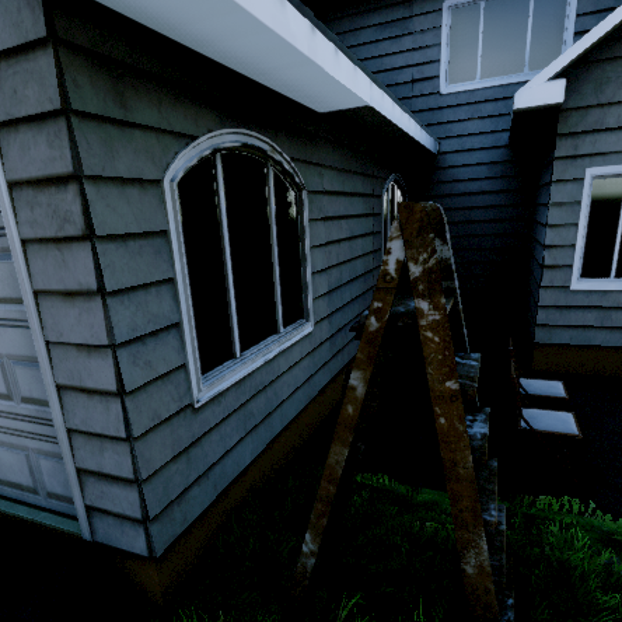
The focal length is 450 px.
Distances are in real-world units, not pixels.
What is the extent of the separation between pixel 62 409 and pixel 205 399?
803 millimetres

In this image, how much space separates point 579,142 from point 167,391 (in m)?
5.47

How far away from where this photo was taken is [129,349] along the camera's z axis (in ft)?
7.20

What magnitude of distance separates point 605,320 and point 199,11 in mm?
5643

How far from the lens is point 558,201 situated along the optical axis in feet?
18.7

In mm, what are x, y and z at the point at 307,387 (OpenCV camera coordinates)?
(-42, 780, 4424)

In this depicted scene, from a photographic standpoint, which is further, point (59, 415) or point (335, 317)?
point (335, 317)

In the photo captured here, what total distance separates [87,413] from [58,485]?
0.87 m

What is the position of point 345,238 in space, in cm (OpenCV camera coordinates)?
(39, -81, 543)

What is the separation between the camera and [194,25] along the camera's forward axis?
2.39m

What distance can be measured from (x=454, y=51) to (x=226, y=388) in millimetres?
8066

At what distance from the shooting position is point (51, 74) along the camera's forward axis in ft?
6.19

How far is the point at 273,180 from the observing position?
3767mm

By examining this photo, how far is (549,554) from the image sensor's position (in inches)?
105

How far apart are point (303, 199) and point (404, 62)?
6.07m

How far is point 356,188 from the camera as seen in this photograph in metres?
5.73

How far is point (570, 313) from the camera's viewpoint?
5.87 m

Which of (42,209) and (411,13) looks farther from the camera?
(411,13)

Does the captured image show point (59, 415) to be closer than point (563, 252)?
Yes

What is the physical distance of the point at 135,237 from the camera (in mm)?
2246

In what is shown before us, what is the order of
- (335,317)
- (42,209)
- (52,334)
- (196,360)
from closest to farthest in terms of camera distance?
(42,209) → (52,334) → (196,360) → (335,317)

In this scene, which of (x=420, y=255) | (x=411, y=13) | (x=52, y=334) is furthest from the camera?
(x=411, y=13)

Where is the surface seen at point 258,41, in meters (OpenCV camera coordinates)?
(-0.30, -1.46, 2.66)
